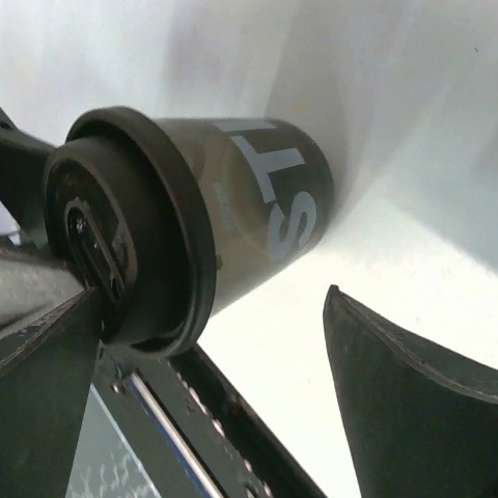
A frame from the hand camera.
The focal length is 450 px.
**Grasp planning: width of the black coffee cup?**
From the image, the width of the black coffee cup is estimated at 4.3 inches.

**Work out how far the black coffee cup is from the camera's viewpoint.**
In camera coordinates, the black coffee cup has a depth of 5.3 inches.

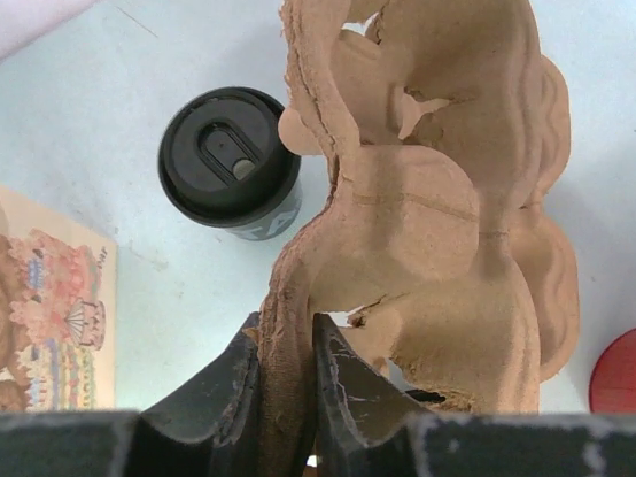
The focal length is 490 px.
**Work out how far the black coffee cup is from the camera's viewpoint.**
In camera coordinates, the black coffee cup has a depth of 11.3 inches.

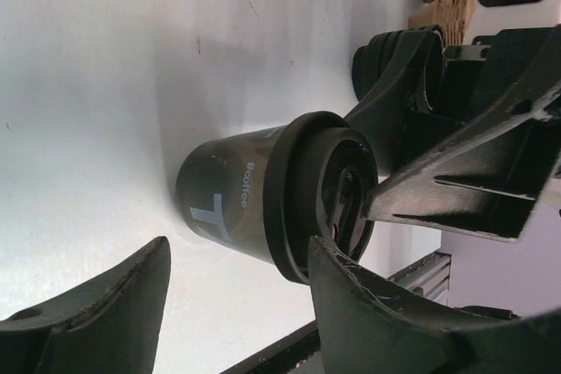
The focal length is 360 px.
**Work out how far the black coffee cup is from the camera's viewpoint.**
In camera coordinates, the black coffee cup has a depth of 6.0 inches.

